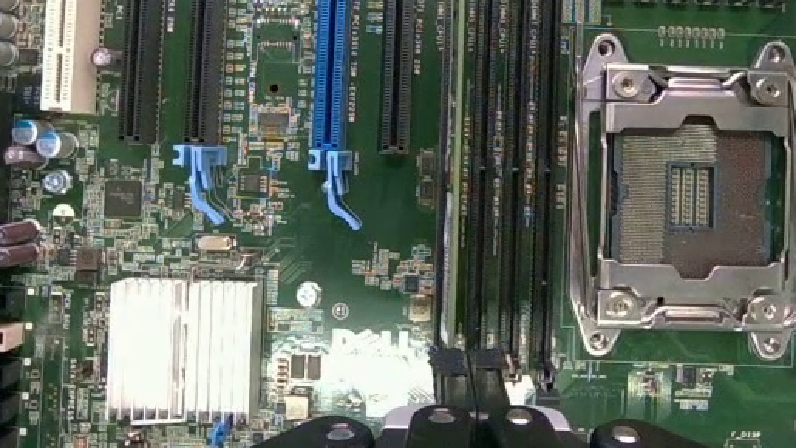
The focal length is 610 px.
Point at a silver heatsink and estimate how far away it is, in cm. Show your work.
Position in the image: (181, 348)
Edges: (109, 350), (259, 354)
Size in the image = sqrt((259 - 109)^2 + (354 - 350)^2) = 150 px
Real size ≈ 4.5 cm
Distance from the camera = focal length * real size / size in the image = 610 * 4.5 / 150 = 18.3 cm
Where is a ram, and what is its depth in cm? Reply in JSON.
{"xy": [450, 152], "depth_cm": 18.9}
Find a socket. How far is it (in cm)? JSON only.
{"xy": [697, 189], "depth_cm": 19.5}
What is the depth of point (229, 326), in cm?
18.5
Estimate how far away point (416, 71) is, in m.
0.198
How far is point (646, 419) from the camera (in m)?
0.195
